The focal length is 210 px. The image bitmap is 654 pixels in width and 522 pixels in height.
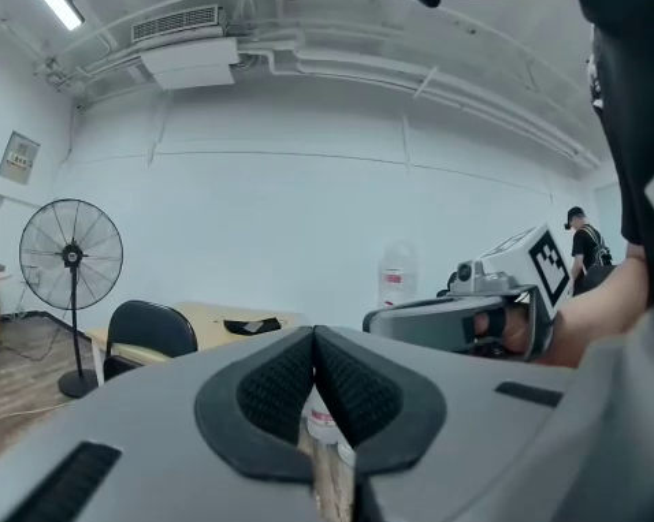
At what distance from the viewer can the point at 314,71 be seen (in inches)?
53.28

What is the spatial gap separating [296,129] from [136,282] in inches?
88.56

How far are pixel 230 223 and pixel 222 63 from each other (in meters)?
1.560

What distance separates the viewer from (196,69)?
1245 millimetres

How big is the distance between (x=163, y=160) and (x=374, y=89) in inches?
97.97

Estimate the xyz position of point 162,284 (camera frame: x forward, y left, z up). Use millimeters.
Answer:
(1641, 1553, -275)

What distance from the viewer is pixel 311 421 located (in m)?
1.227

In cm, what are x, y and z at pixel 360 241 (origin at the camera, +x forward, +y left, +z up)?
(184.8, -30.4, 17.6)

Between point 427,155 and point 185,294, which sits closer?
point 185,294

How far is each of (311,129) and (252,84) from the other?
0.950 meters

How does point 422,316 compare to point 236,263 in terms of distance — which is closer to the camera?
point 422,316

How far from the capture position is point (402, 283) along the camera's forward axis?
1.610 metres

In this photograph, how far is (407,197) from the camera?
6.210 ft

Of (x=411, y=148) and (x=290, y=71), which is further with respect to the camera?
(x=411, y=148)

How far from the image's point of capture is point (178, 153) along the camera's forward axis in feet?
5.399

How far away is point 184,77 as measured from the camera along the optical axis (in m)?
1.306

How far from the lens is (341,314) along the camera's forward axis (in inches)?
72.30
